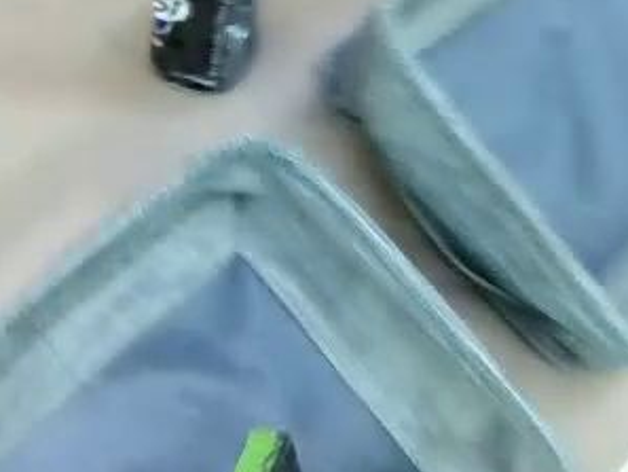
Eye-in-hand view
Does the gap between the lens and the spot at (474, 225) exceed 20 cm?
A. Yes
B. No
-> A
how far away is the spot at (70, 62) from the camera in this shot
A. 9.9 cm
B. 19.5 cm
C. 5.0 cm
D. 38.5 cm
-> D
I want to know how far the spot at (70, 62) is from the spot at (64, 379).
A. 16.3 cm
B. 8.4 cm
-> A
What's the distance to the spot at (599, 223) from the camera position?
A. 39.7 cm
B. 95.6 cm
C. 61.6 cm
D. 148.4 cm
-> A
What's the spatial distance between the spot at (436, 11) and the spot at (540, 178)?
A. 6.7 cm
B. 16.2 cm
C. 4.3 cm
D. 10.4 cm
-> D
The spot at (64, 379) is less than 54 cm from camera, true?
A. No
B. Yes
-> B
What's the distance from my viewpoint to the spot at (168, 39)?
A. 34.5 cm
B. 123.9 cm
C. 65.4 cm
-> A
